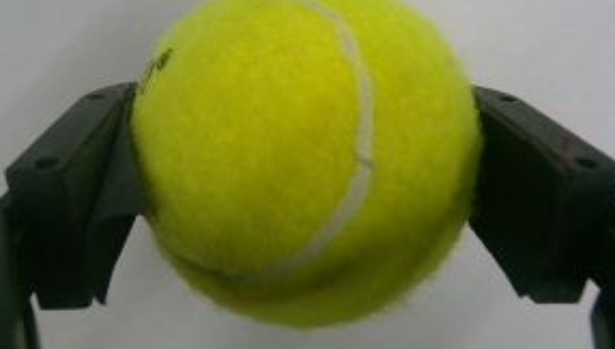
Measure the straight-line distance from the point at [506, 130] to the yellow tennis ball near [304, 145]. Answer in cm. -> I get 4.2 centimetres.
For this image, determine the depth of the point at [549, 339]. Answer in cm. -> It's 20.3 centimetres away.
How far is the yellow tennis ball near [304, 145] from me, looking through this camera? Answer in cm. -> Around 7.7 centimetres.
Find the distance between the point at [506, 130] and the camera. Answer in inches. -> I'd estimate 3.7 inches.
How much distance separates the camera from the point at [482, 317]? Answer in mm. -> 195 millimetres, roughly.
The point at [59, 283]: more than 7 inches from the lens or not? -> No
